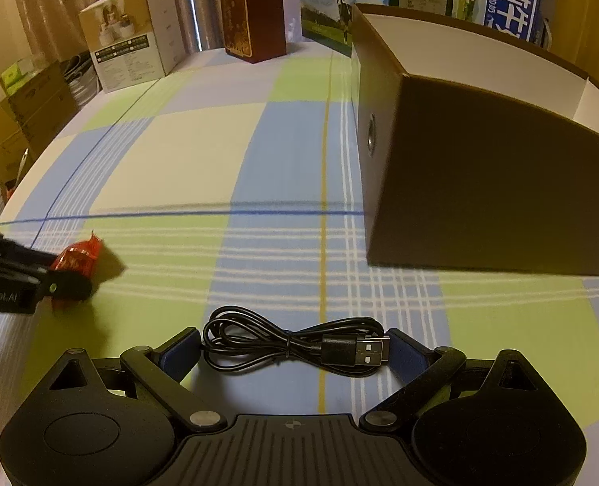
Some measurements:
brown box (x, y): (473, 175)
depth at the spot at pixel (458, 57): 259 mm
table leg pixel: table leg not visible
